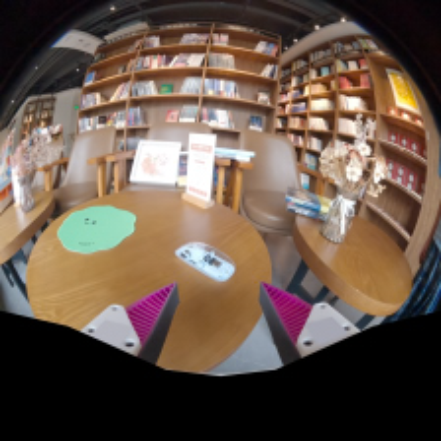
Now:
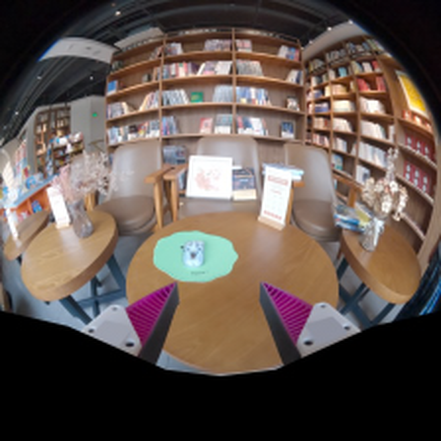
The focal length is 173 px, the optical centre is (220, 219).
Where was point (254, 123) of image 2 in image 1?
[220, 115]
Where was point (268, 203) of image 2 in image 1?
[193, 177]
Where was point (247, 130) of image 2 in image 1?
[211, 123]
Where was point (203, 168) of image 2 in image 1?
[151, 152]
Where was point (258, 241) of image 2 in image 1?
[170, 217]
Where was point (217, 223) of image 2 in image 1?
[135, 199]
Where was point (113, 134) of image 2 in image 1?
[83, 124]
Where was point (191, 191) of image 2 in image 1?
[136, 176]
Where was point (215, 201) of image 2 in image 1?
[157, 186]
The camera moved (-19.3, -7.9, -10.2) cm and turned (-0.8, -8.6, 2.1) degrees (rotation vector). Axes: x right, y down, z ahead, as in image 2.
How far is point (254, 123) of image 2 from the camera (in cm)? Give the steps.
Same point in image 1: (220, 115)
Lens distortion: too large to triangulate
Estimated depth ≈ 176.7 cm
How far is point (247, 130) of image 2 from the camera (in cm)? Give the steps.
Same point in image 1: (211, 123)
Lens distortion: too large to triangulate
Estimated depth ≈ 181.5 cm
